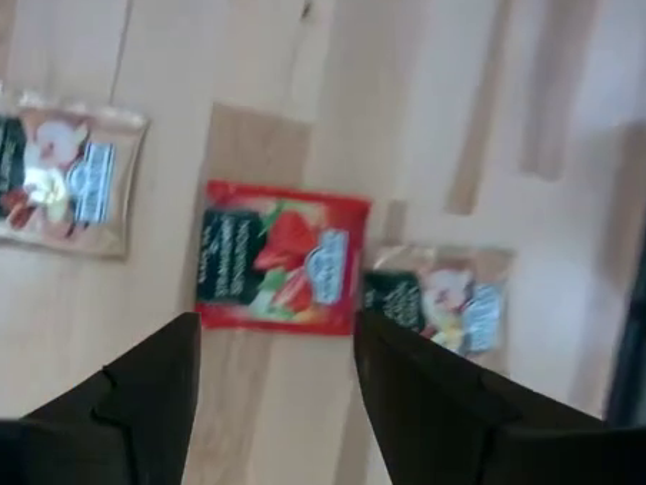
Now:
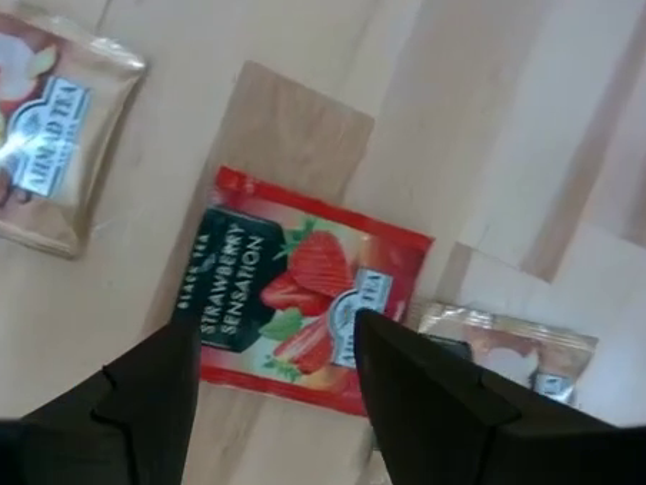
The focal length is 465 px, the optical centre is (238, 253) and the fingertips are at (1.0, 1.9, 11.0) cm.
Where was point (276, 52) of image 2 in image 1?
[233, 93]
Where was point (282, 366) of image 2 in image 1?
[279, 310]
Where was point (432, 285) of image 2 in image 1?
[378, 232]
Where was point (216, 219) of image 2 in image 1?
[212, 217]
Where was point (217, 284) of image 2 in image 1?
[222, 262]
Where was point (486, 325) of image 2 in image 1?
[427, 255]
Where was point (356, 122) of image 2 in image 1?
[299, 129]
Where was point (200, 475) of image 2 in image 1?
[236, 399]
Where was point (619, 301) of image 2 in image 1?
[528, 219]
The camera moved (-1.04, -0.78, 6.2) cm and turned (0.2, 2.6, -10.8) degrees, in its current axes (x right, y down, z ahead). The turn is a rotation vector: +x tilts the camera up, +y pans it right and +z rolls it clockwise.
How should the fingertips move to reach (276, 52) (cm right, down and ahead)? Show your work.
In image 1: (233, 93)
Lens distortion: small
With the camera's turn undone = (233, 93) rotated by (-0.2, -2.6, 10.8) degrees = (242, 95)
Shift in y = 95 − 52 = 43 px
Pixels from centre = 95 − 253 = -158 px
Depth = (focal length × move down − pixels from centre × move ahead) / shift = (465 × (-0.78) − (-158) × 6.2) / 43 = (-362.7 − (-979.6)) / 43 = 616.9 / 43 = 14.3 cm
Right of the camera = (x − centre x) × depth / focal length = (276 − 238) × 14.3 / 465 = 1.2 cm
Down from the camera = (y − centre y) × depth / focal length = (52 − 253) × 14.3 / 465 = -6.2 cm
Offset = (right, down, depth) − fingertips = (1.2, -6.2, 14.3) − (1.0, 1.9, 11.0) = (0.2, -8.1, 3.3) cm
Would the fingertips close on that exact spot? no
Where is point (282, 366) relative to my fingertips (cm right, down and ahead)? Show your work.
In image 1: (279, 310)
Lens distortion: small
With the camera's turn undone = (279, 310) rotated by (-0.2, -2.6, 10.8) degrees = (246, 316)
Shift in y = 316 − 366 = -50 px
Pixels from centre = 316 − 253 = 63 px
Depth = (focal length × move down − pixels from centre × move ahead) / shift = (465 × (-0.78) − 63 × 6.2) / (-50) = (-362.7 − 390.6) / (-50) = -753.3 / (-50) = 15.1 cm
Right of the camera = (x − centre x) × depth / focal length = (282 − 238) × 15.1 / 465 = 1.4 cm
Down from the camera = (y − centre y) × depth / focal length = (366 − 253) × 15.1 / 465 = 3.7 cm
Offset = (right, down, depth) − fingertips = (1.4, 3.7, 15.1) − (1.0, 1.9, 11.0) = (0.4, 1.8, 4.1) cm
Would the fingertips close on that exact spot? no
